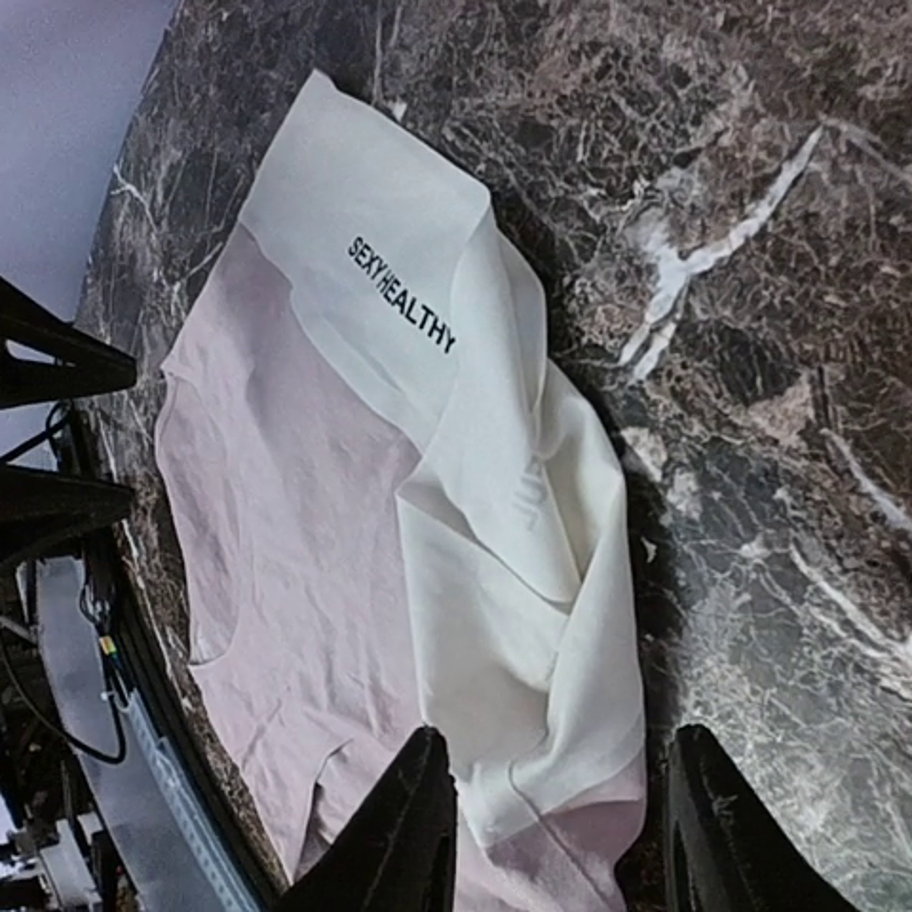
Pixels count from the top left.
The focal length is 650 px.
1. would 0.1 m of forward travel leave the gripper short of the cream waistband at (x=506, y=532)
no
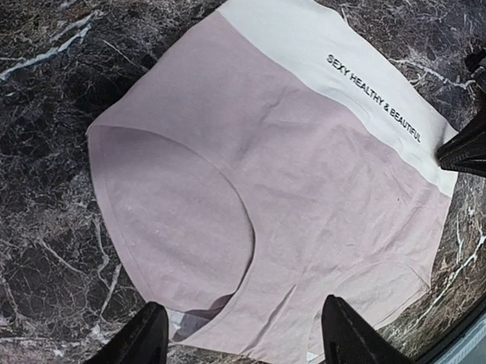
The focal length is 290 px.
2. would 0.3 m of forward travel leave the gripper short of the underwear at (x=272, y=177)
no
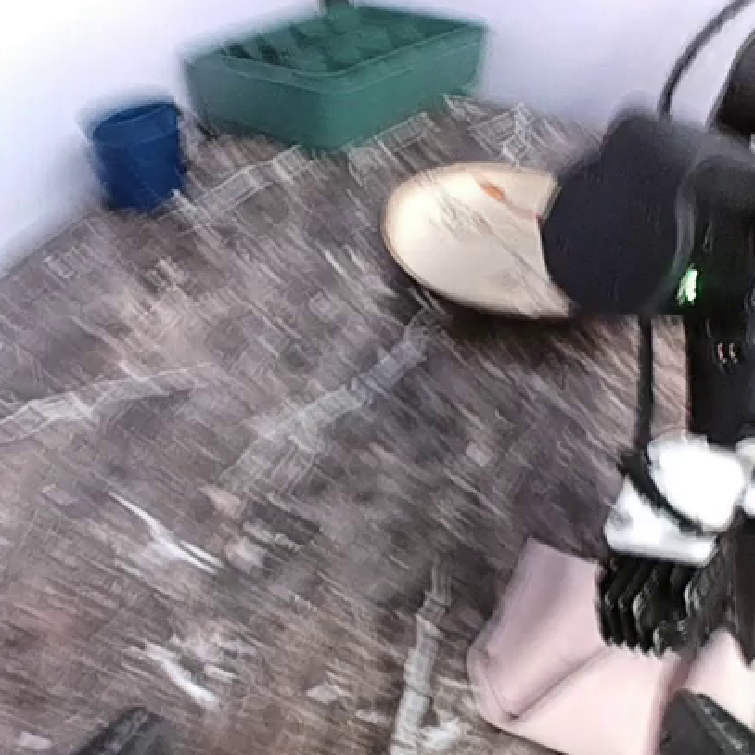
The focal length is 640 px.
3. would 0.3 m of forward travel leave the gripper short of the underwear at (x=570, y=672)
no
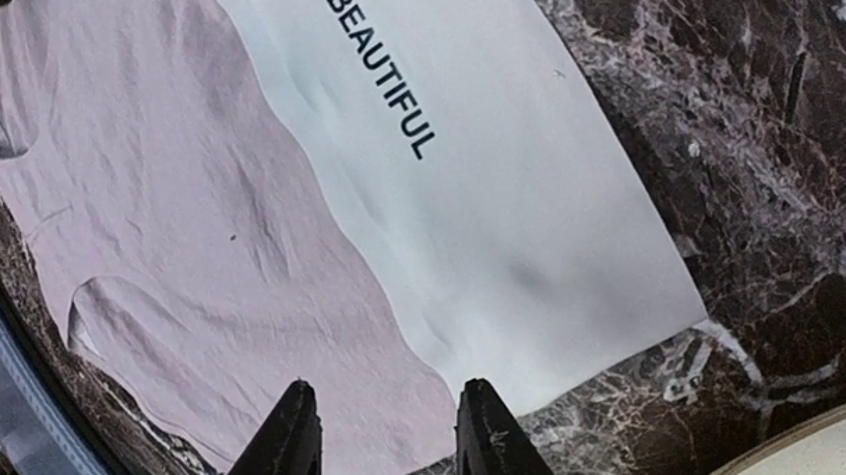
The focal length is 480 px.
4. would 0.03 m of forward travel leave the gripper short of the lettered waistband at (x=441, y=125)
yes
